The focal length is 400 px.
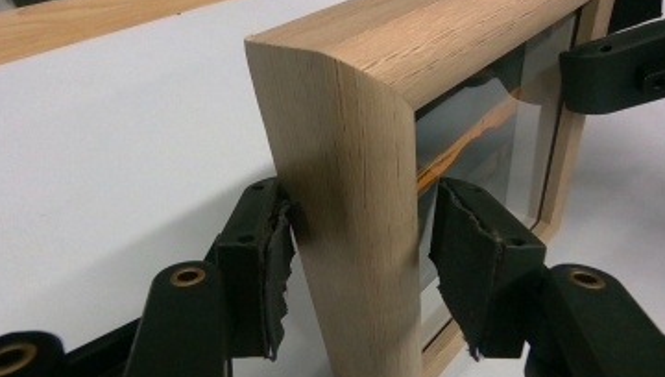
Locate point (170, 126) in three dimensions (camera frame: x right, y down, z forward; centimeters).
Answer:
(-8.7, -3.3, 21.4)

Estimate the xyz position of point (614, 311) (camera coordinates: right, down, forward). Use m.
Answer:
(0.042, 0.018, 0.060)

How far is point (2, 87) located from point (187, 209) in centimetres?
13.6

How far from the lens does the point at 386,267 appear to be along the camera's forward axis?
84mm

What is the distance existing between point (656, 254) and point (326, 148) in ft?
0.686

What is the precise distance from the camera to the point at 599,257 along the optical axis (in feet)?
0.639

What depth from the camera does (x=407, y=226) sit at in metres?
0.082

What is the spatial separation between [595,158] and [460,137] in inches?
7.17

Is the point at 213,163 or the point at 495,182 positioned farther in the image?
the point at 213,163

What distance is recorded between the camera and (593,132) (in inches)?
10.03

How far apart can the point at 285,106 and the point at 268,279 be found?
0.112ft

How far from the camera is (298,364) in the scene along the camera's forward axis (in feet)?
0.482

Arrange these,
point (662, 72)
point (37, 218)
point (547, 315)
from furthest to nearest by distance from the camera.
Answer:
point (37, 218) > point (662, 72) > point (547, 315)

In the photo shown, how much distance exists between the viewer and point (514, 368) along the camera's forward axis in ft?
0.511

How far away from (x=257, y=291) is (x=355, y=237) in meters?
0.022

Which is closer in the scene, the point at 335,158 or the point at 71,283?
the point at 335,158

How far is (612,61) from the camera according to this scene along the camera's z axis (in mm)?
118

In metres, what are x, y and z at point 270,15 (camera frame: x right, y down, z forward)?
(-0.045, -0.126, 0.294)

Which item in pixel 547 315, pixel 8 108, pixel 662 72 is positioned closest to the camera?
pixel 547 315

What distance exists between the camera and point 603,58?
118 millimetres

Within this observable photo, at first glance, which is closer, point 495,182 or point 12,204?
point 495,182

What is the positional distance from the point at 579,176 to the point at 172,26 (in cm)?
27.1

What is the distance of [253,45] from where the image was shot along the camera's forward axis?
0.259ft
